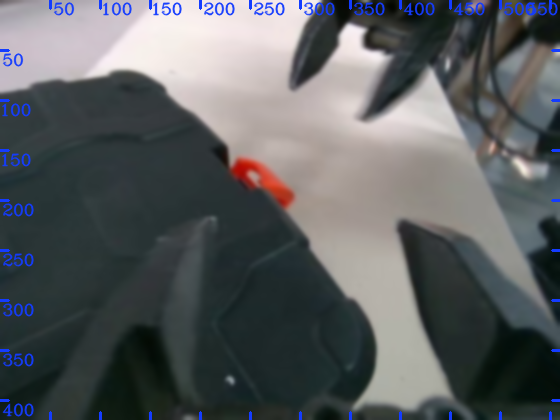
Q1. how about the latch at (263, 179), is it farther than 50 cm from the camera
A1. No.

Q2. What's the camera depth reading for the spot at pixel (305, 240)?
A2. 16.5 cm.

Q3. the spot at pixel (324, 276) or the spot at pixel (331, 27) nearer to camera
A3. The spot at pixel (324, 276).

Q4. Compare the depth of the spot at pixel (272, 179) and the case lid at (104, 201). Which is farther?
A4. The spot at pixel (272, 179).

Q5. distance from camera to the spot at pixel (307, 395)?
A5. 11.9 cm.

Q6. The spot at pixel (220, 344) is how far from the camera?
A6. 12.4 cm.

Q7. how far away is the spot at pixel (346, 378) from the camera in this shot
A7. 12.5 cm.

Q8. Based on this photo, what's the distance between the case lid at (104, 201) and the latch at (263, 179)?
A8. 8.5 cm.

